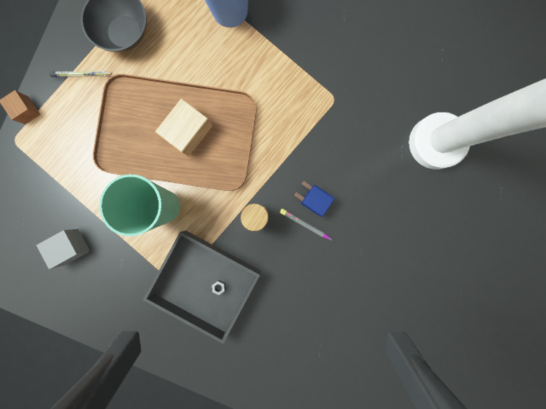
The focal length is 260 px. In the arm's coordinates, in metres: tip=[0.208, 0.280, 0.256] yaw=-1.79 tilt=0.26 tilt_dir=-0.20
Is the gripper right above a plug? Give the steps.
Plug: pixel (316, 199)
Spot straight below the gripper: (271, 244)
Offset right in the picture ≈ 0.072 m
Offset up in the picture ≈ 0.074 m
Picture right, in the arm's axes = (cos(yaw), sin(yaw)) = (cos(-1.79), sin(-1.79)) = (-0.217, -0.976)
Picture up, in the arm's axes = (-sin(yaw), cos(yaw)) = (0.976, -0.217)
Move = offset right × picture right + offset up × picture up = 0.072 × (-0.217, -0.976) + 0.074 × (0.976, -0.217) = (0.057, -0.086) m
Goal = tip + move = (0.208, 0.280) + (0.057, -0.086) = (0.265, 0.194) m
Distance to move = √(0.057² + (-0.086)²) = 0.103 m
Lined up (within 0.02 m)? 0.103 ≥ 0.02, so no
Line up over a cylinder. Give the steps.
Cylinder: pixel (254, 217)
Spot straight below the gripper: (271, 244)
Offset right in the picture ≈ -0.023 m
Offset up in the picture ≈ 0.046 m
Picture right, in the arm's axes = (cos(yaw), sin(yaw)) = (cos(-1.79), sin(-1.79)) = (-0.217, -0.976)
Picture up, in the arm's axes = (-sin(yaw), cos(yaw)) = (0.976, -0.217)
Move = offset right × picture right + offset up × picture up = -0.023 × (-0.217, -0.976) + 0.046 × (0.976, -0.217) = (0.050, 0.012) m
Goal = tip + move = (0.208, 0.280) + (0.050, 0.012) = (0.258, 0.292) m
Distance to move = √(0.050² + 0.012²) = 0.051 m
Lined up before the move (within 0.02 m)? 0.051 ≥ 0.02, so no
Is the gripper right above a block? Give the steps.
Block: pixel (184, 127)
Spot straight below the gripper: (271, 244)
Offset right in the picture ≈ -0.133 m
Offset up in the picture ≈ 0.184 m
Picture right, in the arm's axes = (cos(yaw), sin(yaw)) = (cos(-1.79), sin(-1.79)) = (-0.217, -0.976)
Picture up, in the arm's axes = (-sin(yaw), cos(yaw)) = (0.976, -0.217)
Move = offset right × picture right + offset up × picture up = -0.133 × (-0.217, -0.976) + 0.184 × (0.976, -0.217) = (0.208, 0.090) m
Goal = tip + move = (0.208, 0.280) + (0.208, 0.090) = (0.416, 0.370) m
Distance to move = √(0.208² + 0.090²) = 0.227 m
Lined up (within 0.02 m)? 0.227 ≥ 0.02, so no
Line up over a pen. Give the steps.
Pen: pixel (304, 223)
Spot straight below the gripper: (271, 244)
Offset right in the picture ≈ 0.055 m
Offset up in the picture ≈ 0.036 m
Picture right, in the arm's axes = (cos(yaw), sin(yaw)) = (cos(-1.79), sin(-1.79)) = (-0.217, -0.976)
Picture up, in the arm's axes = (-sin(yaw), cos(yaw)) = (0.976, -0.217)
Move = offset right × picture right + offset up × picture up = 0.055 × (-0.217, -0.976) + 0.036 × (0.976, -0.217) = (0.023, -0.061) m
Goal = tip + move = (0.208, 0.280) + (0.023, -0.061) = (0.231, 0.219) m
Distance to move = √(0.023² + (-0.061)²) = 0.065 m
Lined up before the move (within 0.02 m)? 0.065 ≥ 0.02, so no
